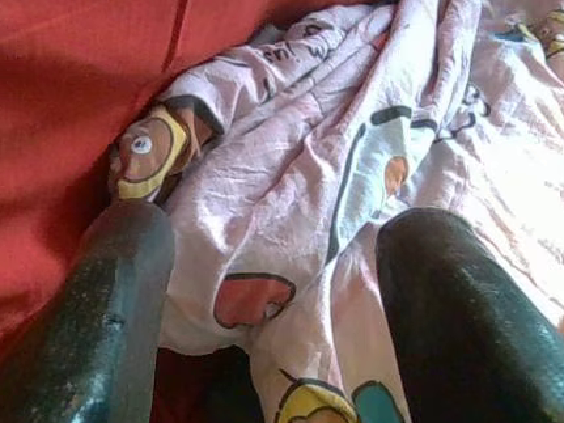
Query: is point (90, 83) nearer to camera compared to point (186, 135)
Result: Yes.
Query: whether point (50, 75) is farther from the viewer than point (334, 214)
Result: No.
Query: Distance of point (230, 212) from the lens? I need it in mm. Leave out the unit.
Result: 343
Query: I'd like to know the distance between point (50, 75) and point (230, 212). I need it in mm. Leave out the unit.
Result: 174
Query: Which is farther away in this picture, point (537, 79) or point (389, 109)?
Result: point (537, 79)
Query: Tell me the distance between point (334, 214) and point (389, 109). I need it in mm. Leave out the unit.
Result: 101
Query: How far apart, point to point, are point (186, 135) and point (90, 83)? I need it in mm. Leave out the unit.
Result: 117
